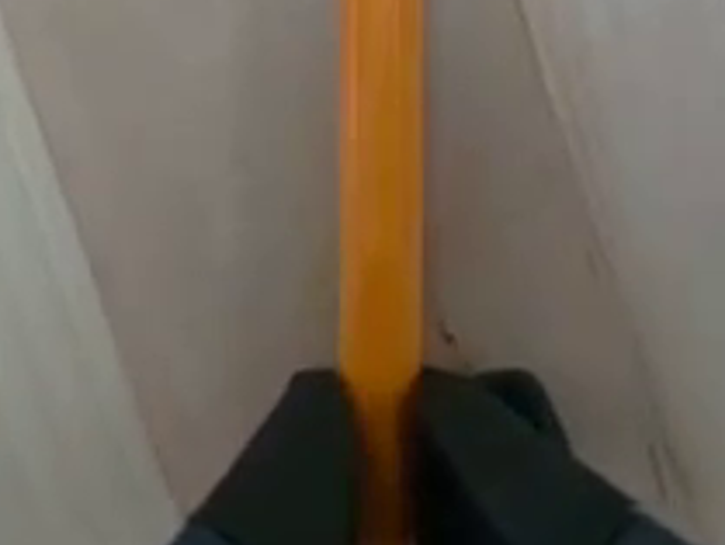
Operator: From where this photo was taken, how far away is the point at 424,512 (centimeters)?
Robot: That's 9.4 cm.
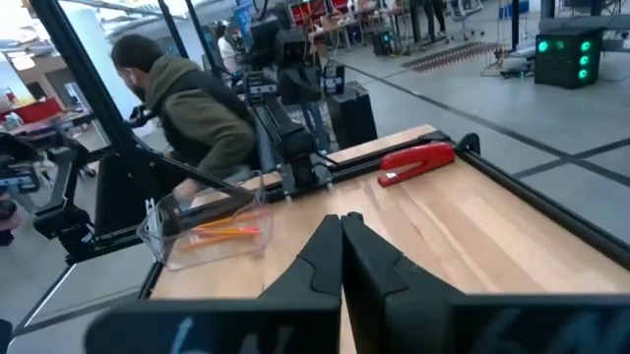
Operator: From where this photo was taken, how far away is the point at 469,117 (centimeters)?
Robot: That's 310.9 cm.
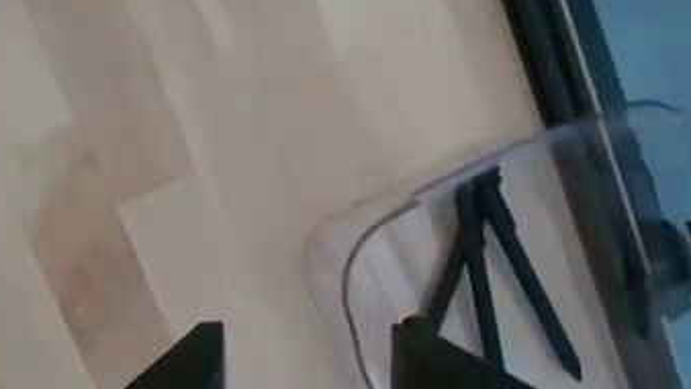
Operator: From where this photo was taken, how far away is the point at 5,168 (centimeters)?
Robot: That's 31.6 cm.
